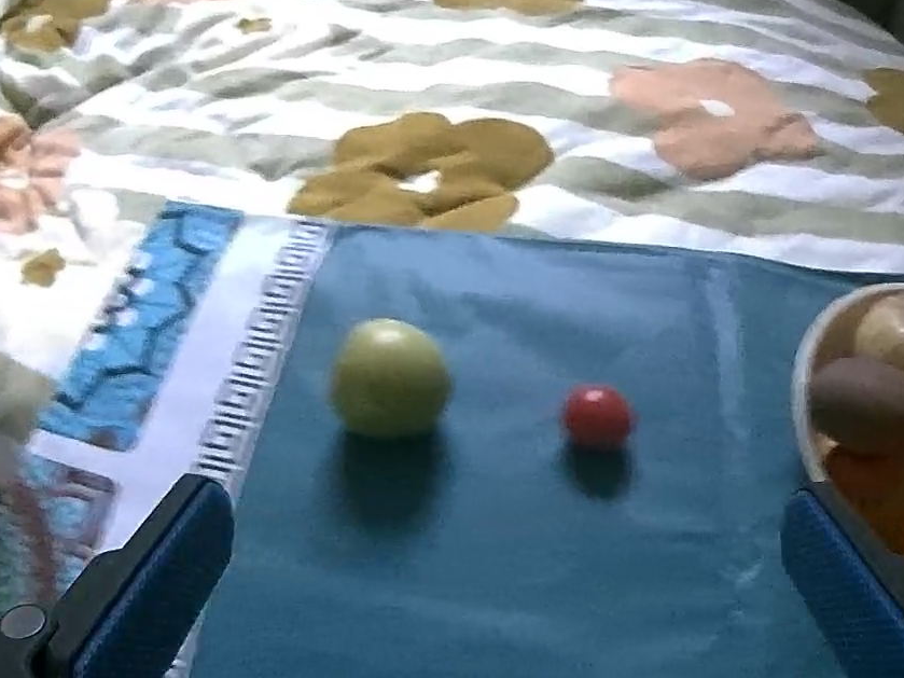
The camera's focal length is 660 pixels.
[request] Which piece, right or left, would the small red tomato near (x=598, y=415) land in if the picture were sliced top to bottom at a point between the loose green fruit near (x=391, y=379) and the small red tomato near (x=598, y=415)?
[reply] right
[request] If you extend the line from the small red tomato near (x=598, y=415) through the loose green fruit near (x=391, y=379) beyond the loose green fruit near (x=391, y=379), does it keep heading left or right horizontally?
[reply] left
